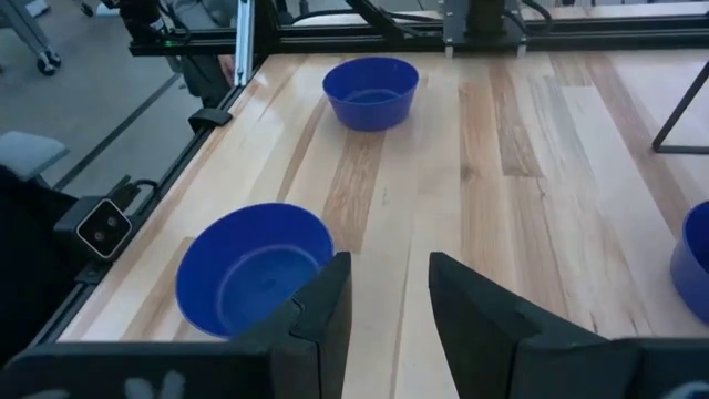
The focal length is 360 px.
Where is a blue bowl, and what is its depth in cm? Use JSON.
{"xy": [257, 255], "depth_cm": 32.1}
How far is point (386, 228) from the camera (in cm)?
33.1
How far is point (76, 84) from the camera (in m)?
2.56
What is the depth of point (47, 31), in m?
3.41
